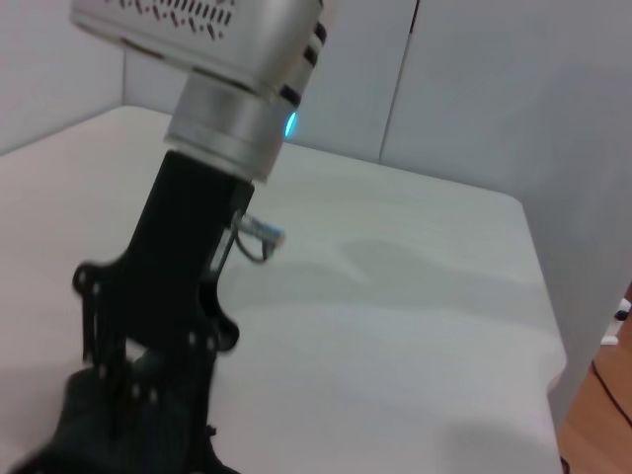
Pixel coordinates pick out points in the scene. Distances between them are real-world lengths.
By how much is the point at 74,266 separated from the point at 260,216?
212 millimetres

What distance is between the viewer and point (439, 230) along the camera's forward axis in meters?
0.711

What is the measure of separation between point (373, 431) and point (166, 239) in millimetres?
195

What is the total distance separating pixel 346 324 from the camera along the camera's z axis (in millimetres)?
505

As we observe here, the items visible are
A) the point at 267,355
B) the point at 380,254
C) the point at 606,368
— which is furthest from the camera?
the point at 606,368

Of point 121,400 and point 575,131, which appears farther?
point 575,131

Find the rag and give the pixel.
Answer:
(119, 434)

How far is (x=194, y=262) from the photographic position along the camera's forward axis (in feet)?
1.005

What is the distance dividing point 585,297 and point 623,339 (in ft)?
4.648

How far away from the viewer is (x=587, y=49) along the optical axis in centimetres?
76.8

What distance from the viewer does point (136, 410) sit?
0.297 meters

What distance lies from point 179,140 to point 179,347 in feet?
0.346

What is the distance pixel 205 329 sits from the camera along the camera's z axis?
12.19 inches

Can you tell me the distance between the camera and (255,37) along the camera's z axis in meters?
0.274

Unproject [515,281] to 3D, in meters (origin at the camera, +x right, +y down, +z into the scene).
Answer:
(0.214, 0.044, 0.627)

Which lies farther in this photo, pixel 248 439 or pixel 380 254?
pixel 380 254

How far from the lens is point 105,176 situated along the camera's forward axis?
0.681 meters

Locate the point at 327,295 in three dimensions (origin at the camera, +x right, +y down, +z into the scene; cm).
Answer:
(1.6, 5.1, 53.9)
